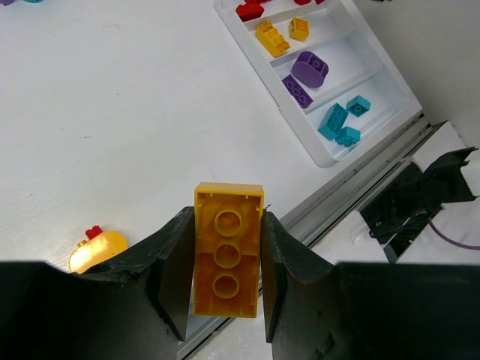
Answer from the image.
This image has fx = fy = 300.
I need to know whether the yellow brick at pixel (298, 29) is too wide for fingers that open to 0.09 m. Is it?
no
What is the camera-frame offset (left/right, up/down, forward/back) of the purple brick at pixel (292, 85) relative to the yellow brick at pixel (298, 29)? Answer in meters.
0.020 m left, 0.122 m down and 0.046 m back
